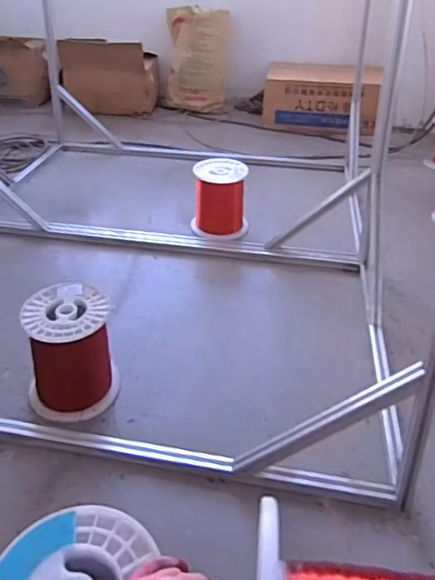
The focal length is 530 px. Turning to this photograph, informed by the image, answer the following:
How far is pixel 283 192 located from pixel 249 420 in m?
0.913

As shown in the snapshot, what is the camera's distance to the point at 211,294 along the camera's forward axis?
179.8cm

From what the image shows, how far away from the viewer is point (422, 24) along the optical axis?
7.317 ft

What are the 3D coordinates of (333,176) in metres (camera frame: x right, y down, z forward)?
(0.501, -0.504, 2.270)

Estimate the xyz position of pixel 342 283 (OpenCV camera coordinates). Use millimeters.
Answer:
(371, -38, 1645)

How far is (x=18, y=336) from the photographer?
4.875 ft

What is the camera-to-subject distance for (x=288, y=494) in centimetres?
112.6

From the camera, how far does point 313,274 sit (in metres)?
1.704

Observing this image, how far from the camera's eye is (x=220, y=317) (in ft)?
5.845

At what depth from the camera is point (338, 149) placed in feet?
8.504

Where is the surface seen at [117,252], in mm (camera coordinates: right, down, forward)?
(-353, -146, 1878)

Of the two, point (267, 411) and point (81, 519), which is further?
point (267, 411)

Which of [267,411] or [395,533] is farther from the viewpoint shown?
[267,411]

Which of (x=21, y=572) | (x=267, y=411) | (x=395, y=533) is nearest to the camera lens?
(x=21, y=572)

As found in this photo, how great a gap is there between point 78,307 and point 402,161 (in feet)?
6.021

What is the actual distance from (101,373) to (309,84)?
195.0cm

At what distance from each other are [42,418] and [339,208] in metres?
1.078

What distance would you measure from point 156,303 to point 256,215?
557 mm

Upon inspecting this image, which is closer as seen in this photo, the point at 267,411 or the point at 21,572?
the point at 21,572

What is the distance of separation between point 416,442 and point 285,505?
0.264m

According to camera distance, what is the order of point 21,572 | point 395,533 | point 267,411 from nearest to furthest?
point 21,572
point 395,533
point 267,411

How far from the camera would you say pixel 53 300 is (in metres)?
1.244

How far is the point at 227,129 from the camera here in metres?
2.782
